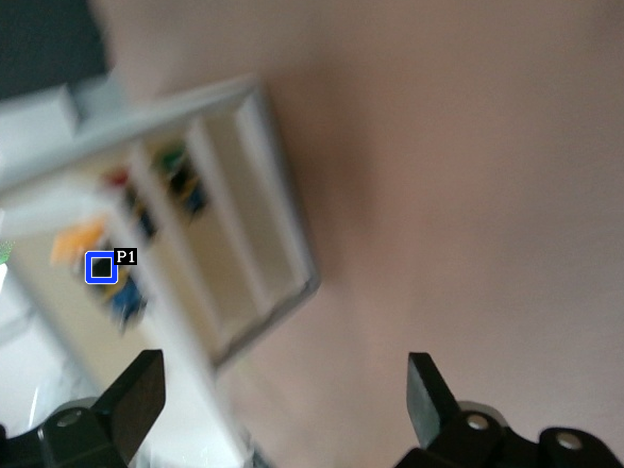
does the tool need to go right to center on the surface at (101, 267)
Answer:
Nope.
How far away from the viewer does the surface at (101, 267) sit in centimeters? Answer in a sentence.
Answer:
It's about 37.4 centimetres away.
